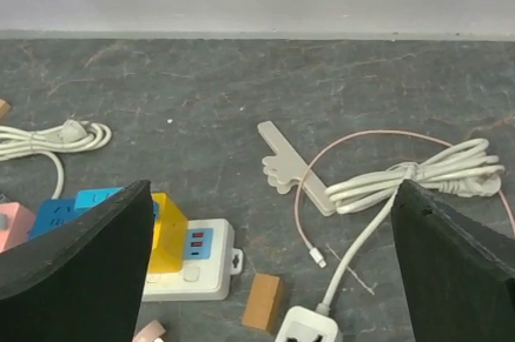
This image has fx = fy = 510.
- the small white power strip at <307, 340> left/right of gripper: right
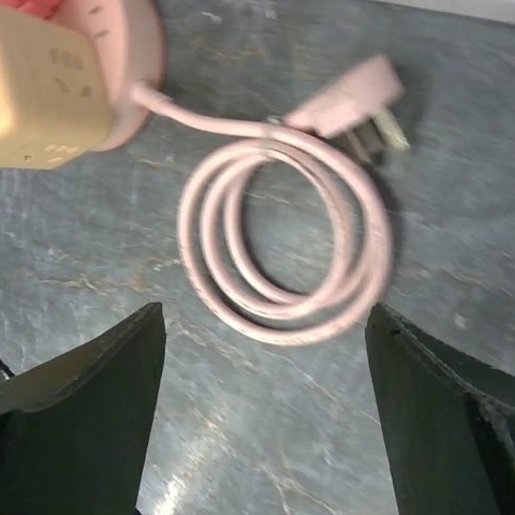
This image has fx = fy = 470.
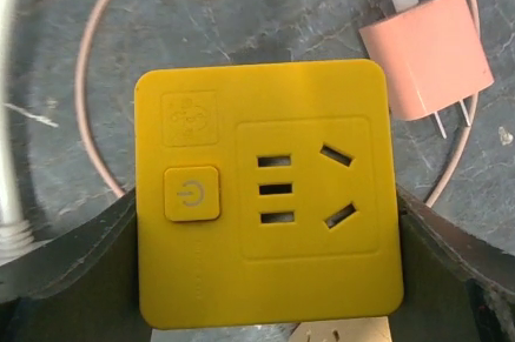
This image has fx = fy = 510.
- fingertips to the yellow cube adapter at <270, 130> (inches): 1.5
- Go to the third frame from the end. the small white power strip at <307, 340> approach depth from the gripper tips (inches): 2.2
